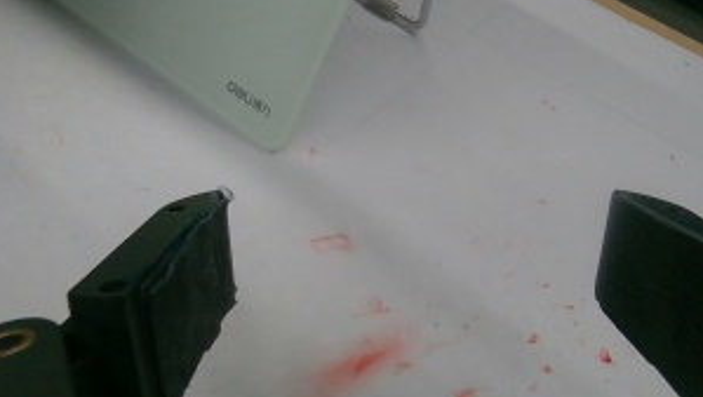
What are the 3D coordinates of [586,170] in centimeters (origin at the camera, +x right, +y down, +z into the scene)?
(11.8, -1.4, 25.1)

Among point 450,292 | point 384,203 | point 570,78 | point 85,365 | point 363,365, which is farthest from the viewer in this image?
point 570,78

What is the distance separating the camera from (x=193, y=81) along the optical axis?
0.691ft

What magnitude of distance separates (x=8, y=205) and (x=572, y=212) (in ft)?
0.707

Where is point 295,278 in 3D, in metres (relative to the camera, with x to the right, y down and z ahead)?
(-0.018, 0.026, 0.169)

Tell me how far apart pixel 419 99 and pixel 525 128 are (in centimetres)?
5.8

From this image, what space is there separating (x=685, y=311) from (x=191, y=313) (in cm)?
7.8

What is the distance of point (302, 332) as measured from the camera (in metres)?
0.157

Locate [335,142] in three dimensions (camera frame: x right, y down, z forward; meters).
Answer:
(-0.007, -0.024, 0.218)

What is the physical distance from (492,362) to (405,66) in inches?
6.44

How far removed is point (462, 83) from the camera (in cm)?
27.4

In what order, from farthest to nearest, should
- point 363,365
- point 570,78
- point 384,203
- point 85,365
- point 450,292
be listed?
point 570,78 → point 384,203 → point 450,292 → point 363,365 → point 85,365

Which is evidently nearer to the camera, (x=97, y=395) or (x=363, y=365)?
(x=97, y=395)

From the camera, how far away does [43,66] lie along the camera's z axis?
20.5cm

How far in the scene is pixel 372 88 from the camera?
251mm

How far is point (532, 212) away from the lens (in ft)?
0.719

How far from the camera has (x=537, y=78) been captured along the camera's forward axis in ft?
0.980

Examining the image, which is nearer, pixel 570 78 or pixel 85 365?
pixel 85 365

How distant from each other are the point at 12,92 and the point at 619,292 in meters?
0.208

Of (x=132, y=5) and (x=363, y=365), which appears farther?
(x=132, y=5)

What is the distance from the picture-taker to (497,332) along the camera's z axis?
0.570 ft

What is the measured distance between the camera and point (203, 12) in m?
0.201

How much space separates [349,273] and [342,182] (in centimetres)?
4.3
